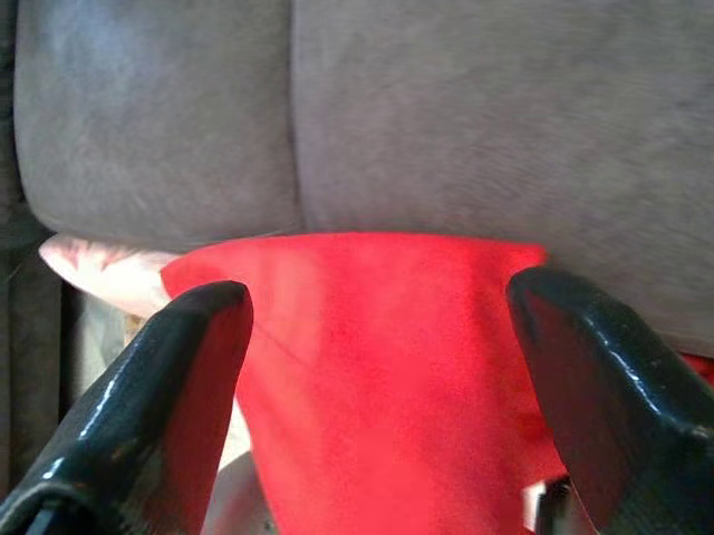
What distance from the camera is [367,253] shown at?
25.5cm

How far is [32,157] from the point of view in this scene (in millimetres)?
594

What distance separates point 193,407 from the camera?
6.7 cm

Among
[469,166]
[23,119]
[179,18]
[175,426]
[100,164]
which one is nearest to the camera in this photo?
[175,426]

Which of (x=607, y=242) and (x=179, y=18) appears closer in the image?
(x=607, y=242)

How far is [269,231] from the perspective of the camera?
392 mm

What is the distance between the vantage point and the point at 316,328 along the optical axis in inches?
9.91

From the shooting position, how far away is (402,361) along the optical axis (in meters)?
0.220

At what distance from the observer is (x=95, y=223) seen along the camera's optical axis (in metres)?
0.573

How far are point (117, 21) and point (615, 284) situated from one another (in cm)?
45.2

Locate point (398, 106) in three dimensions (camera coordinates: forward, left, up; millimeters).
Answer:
(266, -25, 91)

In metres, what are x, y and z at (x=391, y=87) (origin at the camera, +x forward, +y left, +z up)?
(0.266, -0.021, 0.102)

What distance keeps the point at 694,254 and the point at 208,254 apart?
0.998 ft

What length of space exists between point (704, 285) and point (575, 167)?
0.077m

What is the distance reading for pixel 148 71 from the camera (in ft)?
1.276

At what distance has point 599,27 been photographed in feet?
0.635

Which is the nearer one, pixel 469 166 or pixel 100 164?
pixel 469 166

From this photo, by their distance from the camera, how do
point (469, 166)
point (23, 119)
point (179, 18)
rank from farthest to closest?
point (23, 119) → point (179, 18) → point (469, 166)

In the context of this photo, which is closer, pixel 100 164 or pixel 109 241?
pixel 100 164

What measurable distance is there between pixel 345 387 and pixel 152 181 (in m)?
0.317

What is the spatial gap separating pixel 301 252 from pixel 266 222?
115 mm

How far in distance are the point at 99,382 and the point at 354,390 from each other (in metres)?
0.173

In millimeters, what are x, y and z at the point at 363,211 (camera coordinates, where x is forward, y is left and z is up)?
(310, -5, 33)
